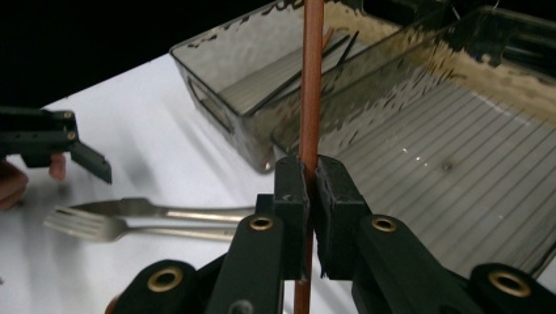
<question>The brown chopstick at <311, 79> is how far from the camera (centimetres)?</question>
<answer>About 8.1cm.</answer>
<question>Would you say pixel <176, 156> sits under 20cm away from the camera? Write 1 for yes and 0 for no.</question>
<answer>0</answer>
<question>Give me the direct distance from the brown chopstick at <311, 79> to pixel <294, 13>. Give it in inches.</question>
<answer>Somewhere around 13.1in.</answer>
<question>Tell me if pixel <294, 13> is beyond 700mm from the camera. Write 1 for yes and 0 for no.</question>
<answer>0</answer>
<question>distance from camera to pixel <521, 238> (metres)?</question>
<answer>Around 0.204m.</answer>
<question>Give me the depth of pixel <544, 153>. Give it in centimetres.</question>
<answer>24.5cm.</answer>
